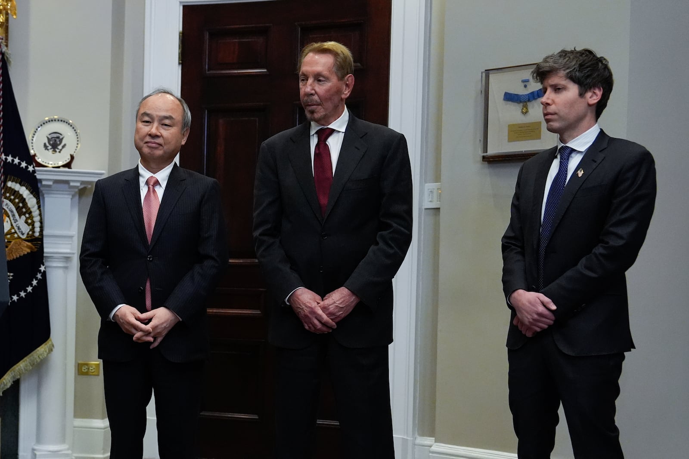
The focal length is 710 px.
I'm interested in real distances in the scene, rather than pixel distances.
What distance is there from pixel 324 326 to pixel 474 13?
173 centimetres

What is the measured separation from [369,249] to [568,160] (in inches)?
26.9

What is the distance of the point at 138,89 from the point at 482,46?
1862mm

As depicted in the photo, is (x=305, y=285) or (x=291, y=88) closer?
(x=305, y=285)

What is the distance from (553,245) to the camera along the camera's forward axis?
7.11 ft

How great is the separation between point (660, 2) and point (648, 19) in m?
0.10

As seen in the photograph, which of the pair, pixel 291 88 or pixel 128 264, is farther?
pixel 291 88

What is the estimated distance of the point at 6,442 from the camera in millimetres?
3555

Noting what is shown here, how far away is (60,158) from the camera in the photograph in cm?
362

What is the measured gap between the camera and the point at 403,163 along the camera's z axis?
240 cm

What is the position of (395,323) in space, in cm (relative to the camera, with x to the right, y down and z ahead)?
(25, 46, 344)

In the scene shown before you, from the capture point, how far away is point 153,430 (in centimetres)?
376

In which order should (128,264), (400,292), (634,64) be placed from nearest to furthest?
(128,264), (634,64), (400,292)

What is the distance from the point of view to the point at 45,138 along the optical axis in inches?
144

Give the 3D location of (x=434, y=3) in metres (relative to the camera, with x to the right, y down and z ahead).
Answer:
(0.44, -1.10, 3.46)

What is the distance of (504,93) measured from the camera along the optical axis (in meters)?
3.09

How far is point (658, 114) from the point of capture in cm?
289

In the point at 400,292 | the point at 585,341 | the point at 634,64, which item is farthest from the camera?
the point at 400,292

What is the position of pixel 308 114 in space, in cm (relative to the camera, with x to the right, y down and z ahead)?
(-12, -39, 244)

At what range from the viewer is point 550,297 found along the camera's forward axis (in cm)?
208

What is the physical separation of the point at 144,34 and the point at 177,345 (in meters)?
2.14

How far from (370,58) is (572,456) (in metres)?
2.05

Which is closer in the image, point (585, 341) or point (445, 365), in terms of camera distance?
point (585, 341)
